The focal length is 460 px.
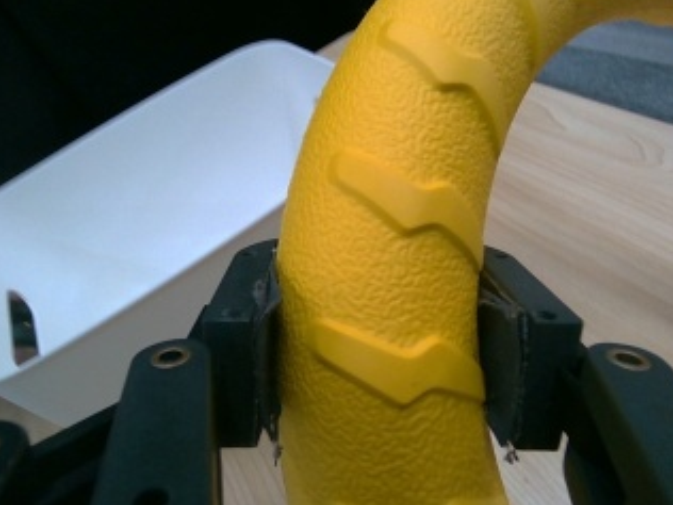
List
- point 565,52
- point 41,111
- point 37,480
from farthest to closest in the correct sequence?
1. point 565,52
2. point 41,111
3. point 37,480

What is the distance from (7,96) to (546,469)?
1308 mm

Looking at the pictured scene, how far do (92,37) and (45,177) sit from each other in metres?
1.001

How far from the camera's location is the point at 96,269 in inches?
15.37

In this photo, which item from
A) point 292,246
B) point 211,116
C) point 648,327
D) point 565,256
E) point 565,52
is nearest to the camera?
point 292,246

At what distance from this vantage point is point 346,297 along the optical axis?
71mm

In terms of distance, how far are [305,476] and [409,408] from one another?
0.022m

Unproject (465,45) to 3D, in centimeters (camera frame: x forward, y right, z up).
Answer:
(7.2, 2.0, 3.2)

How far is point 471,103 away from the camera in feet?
0.238

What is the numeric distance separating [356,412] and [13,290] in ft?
1.147

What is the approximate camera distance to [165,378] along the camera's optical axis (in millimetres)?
63

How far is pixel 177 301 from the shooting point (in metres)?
0.231

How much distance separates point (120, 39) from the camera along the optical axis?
116.3cm

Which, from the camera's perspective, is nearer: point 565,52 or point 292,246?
point 292,246

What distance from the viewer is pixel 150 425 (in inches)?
2.16

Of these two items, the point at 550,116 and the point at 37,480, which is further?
the point at 550,116

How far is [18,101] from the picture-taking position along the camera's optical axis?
1092 millimetres

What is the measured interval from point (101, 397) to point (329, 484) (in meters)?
0.214

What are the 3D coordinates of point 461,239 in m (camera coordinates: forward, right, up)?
(0.074, 0.020, 0.002)

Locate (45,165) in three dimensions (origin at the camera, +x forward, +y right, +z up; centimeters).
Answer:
(33.5, -21.3, 6.4)

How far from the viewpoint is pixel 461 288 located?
7.5cm

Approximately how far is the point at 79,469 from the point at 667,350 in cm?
30.5

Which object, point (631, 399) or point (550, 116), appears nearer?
point (631, 399)
